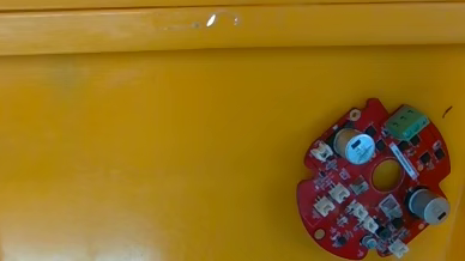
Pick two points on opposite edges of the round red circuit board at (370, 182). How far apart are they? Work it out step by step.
Real span ≈ 9.1 cm
Endpoints: (330, 252), (413, 109)
Span in the image = √((413 − 330)² + (252 − 109)²) = 165 px
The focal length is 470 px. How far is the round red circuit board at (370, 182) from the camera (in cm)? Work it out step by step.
Distance from the camera = focal length × real span ÷ span in the image = 470 × 9.1 ÷ 165 = 25.9 cm
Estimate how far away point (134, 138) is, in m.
0.254
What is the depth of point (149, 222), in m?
0.274
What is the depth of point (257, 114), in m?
0.252
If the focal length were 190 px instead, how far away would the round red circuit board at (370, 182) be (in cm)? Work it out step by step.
Distance from the camera = focal length × real span ÷ span in the image = 190 × 9.1 ÷ 165 = 10.5 cm
